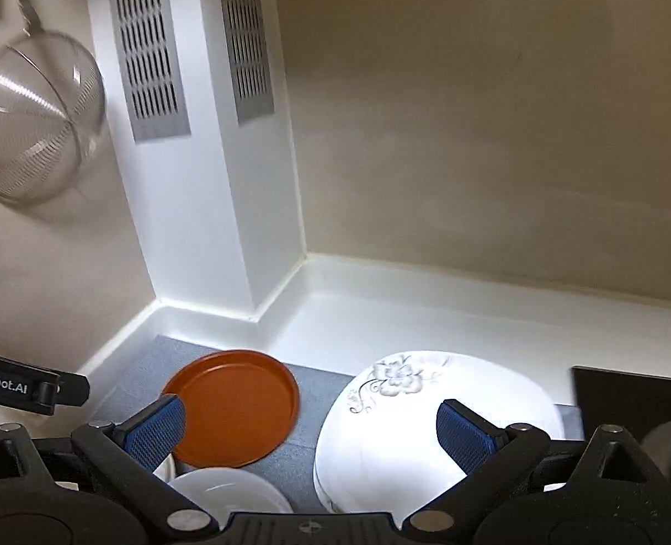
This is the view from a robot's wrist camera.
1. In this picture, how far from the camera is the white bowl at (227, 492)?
0.289 metres
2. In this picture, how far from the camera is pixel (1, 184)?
0.285 metres
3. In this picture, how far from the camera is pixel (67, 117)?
0.324 metres
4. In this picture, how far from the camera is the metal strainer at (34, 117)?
0.293 metres
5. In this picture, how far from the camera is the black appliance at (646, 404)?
0.341 metres
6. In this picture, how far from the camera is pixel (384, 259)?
0.516 metres
